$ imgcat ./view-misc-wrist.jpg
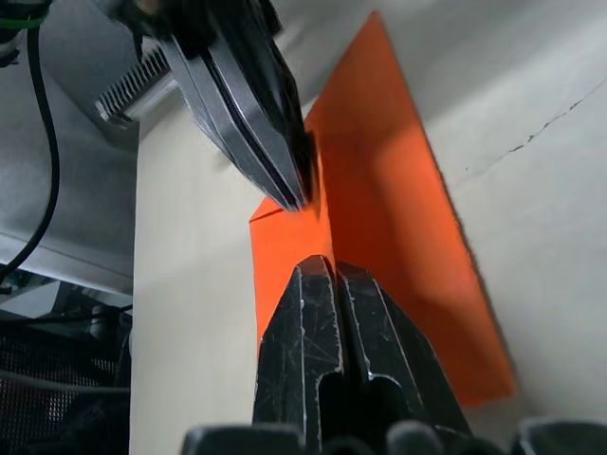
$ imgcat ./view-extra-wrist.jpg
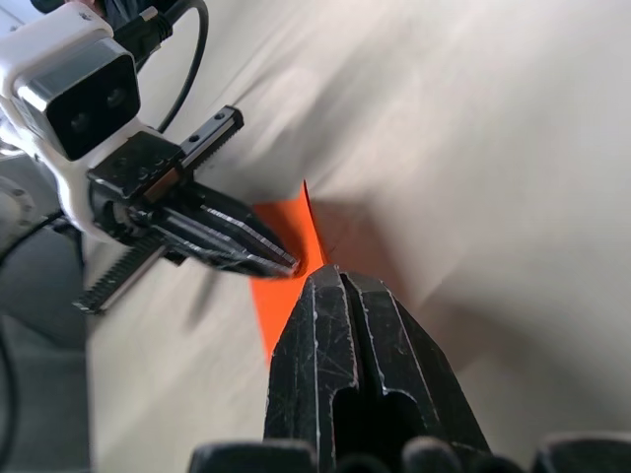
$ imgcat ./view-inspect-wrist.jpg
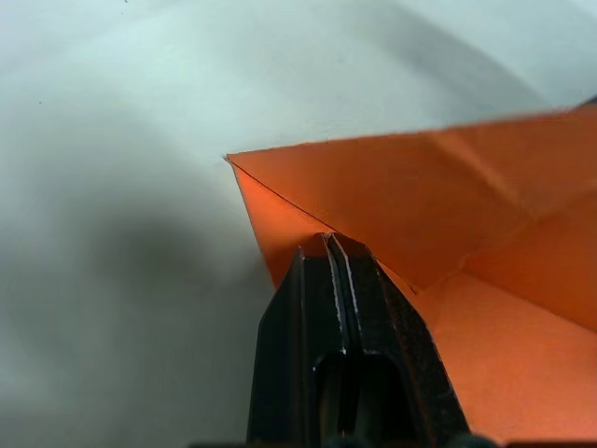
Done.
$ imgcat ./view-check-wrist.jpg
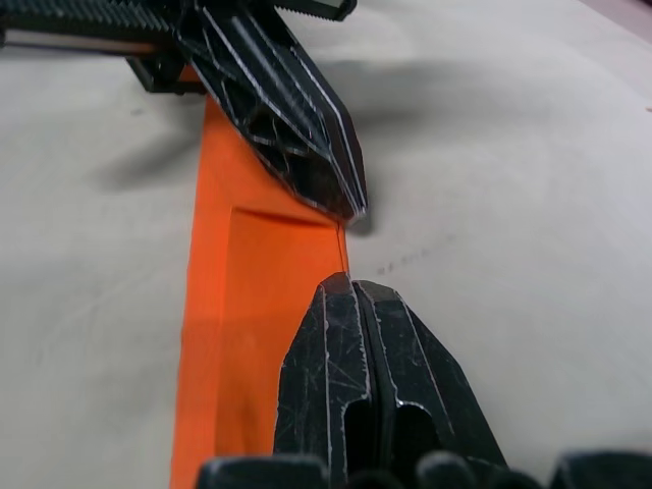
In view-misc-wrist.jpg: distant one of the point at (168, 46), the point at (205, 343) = point at (205, 343)
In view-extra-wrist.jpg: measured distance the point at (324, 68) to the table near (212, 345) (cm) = 14.9
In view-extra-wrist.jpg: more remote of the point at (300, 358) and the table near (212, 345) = table near (212, 345)
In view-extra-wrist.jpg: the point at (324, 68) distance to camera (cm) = 20.3
